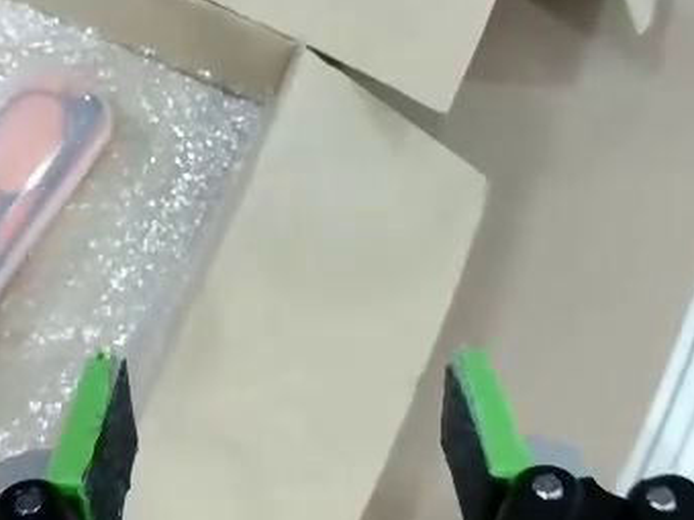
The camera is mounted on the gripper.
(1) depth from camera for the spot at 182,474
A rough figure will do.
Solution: 27 cm
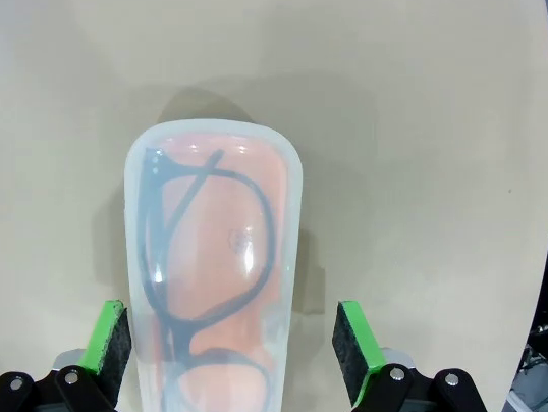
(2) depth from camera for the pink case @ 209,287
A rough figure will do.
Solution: 14 cm
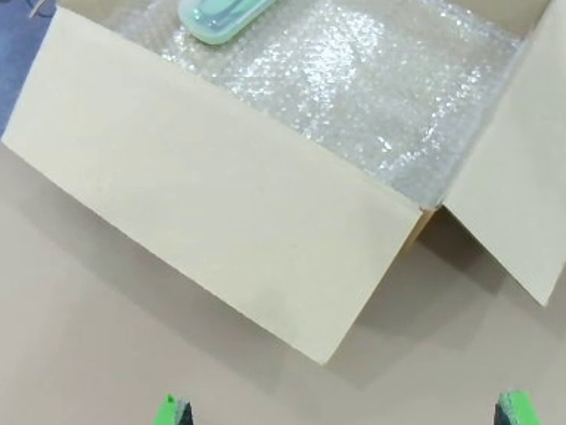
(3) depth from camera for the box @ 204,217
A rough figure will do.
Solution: 37 cm
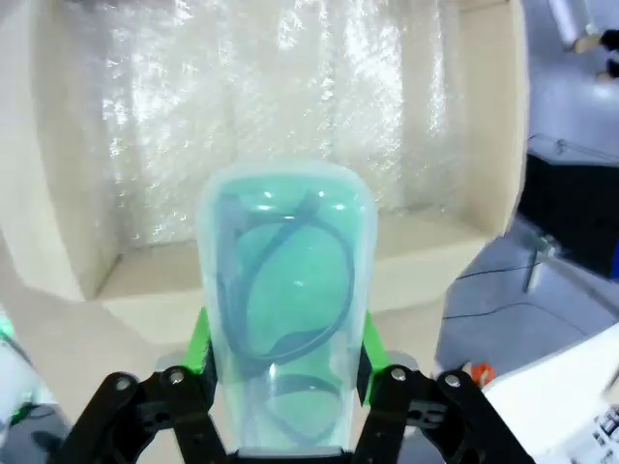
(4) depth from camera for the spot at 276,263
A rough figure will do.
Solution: 11 cm
